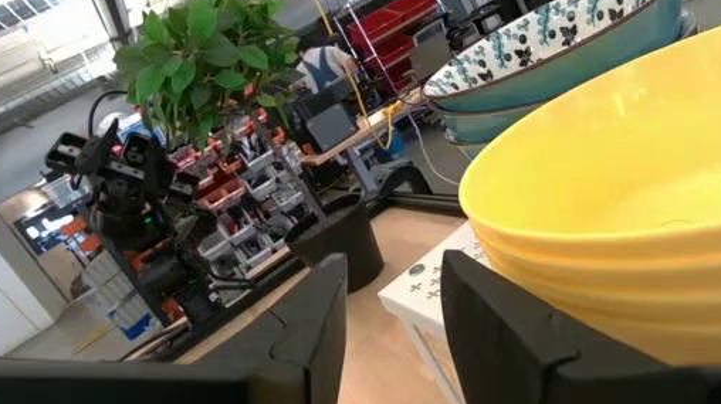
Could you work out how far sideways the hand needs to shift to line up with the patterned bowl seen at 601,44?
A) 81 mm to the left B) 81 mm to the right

B

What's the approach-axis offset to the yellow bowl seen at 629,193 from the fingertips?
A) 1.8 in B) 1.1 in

A

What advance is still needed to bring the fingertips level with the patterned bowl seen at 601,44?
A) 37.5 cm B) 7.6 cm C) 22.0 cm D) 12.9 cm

B

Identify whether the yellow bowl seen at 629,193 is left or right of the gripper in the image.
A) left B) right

B

